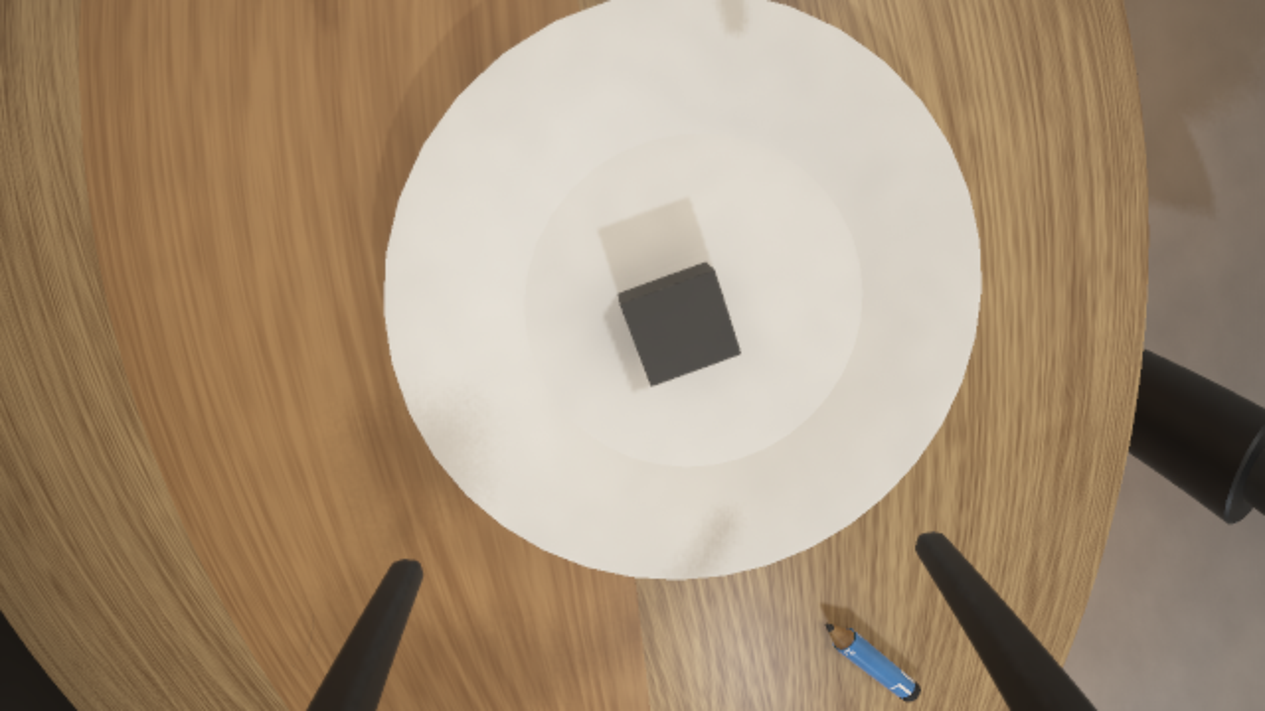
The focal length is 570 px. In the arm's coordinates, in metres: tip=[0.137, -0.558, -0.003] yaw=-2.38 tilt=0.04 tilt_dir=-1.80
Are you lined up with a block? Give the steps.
Block: at (678, 322)
Going straight down, the gripper lands at: (644, 399)
Offset right in the image ≈ 0.010 m
Offset up in the image ≈ 0.031 m
Image right, in the arm's axes = (cos(yaw), sin(yaw)) = (cos(-2.38), sin(-2.38)) = (-0.724, -0.690)
Image up, in the arm's axes = (-sin(yaw), cos(yaw)) = (0.690, -0.724)
Move = offset right × image right + offset up × image up = 0.010 × (-0.724, -0.690) + 0.031 × (0.690, -0.724) = (0.014, -0.029) m
New position = tip + move = (0.137, -0.558) + (0.014, -0.029) = (0.151, -0.587) m
Distance to move = √(0.014² + (-0.029)²) = 0.032 m
Lined up (within 0.02 m)? 0.032 ≥ 0.02, so no
